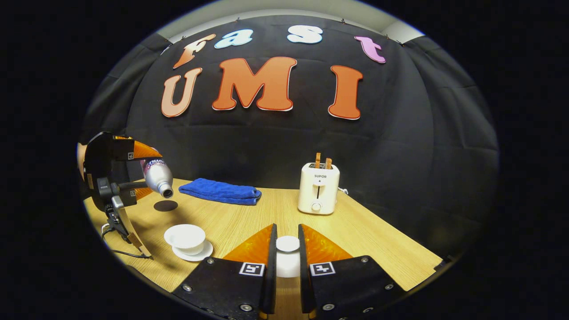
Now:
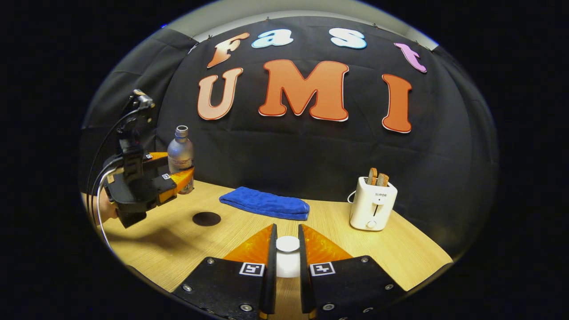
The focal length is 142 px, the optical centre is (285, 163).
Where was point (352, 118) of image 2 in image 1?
[297, 107]
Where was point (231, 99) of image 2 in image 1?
[190, 96]
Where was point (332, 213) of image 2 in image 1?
[283, 199]
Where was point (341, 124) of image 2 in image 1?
[287, 114]
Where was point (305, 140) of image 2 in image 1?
[253, 130]
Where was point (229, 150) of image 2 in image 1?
[187, 145]
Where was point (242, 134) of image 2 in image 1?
[197, 129]
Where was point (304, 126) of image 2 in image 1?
[252, 118]
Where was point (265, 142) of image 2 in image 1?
[217, 134]
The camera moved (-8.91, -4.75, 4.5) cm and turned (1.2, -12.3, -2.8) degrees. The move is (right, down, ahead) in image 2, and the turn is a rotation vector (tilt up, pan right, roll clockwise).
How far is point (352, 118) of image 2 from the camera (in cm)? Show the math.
In image 1: (297, 107)
Lens distortion: too large to triangulate
Depth ≈ 52.3 cm
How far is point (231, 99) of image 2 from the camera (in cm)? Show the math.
In image 1: (190, 96)
Lens distortion: too large to triangulate
Depth ≈ 62.0 cm
